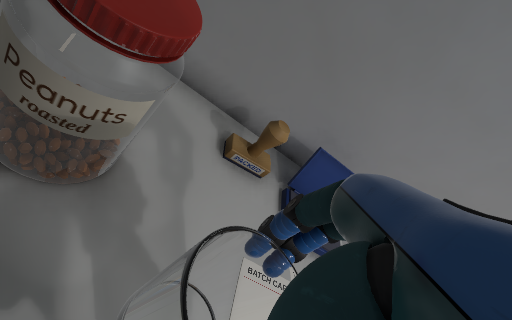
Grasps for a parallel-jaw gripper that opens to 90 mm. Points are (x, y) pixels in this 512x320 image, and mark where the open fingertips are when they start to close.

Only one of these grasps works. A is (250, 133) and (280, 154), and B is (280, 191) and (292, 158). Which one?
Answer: A

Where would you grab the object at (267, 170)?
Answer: [[245, 134], [282, 146]]

